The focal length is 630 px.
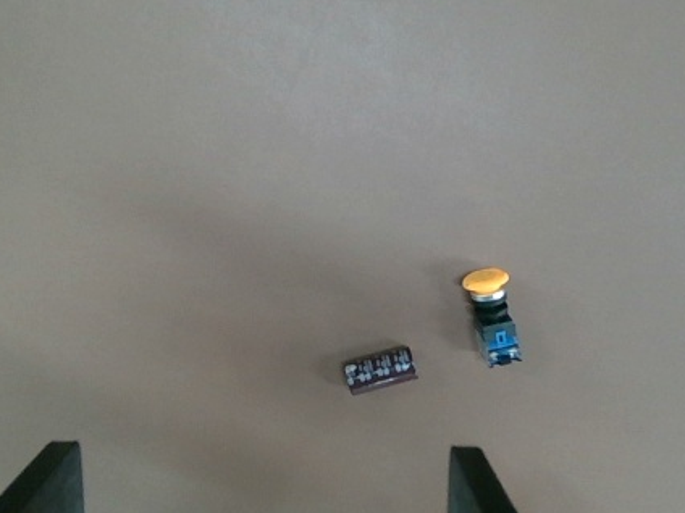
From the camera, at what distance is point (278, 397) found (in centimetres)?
58.6

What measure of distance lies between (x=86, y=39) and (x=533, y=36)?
384 millimetres

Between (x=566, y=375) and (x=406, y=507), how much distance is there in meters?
0.196

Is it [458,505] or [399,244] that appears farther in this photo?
[399,244]

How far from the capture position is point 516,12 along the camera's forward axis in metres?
0.525

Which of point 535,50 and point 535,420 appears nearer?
point 535,50

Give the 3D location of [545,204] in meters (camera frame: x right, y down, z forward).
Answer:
(0.178, -0.046, 0.556)

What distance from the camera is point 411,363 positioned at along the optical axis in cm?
55.3

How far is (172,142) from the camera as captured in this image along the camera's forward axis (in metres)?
0.541

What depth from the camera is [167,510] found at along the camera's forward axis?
0.605 metres

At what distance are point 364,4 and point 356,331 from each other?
0.942 feet

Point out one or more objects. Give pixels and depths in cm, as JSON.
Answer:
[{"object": "orange-yellow capped button", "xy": [490, 312], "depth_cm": 54.4}]

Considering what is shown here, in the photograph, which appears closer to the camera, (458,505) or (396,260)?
(458,505)

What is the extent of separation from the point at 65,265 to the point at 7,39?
8.07 inches

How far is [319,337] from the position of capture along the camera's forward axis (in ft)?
1.890

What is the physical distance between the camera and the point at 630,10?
0.527 meters

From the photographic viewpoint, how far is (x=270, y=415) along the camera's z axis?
1.933 ft

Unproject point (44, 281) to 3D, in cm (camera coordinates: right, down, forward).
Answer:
(-27.5, 2.3, 56.3)
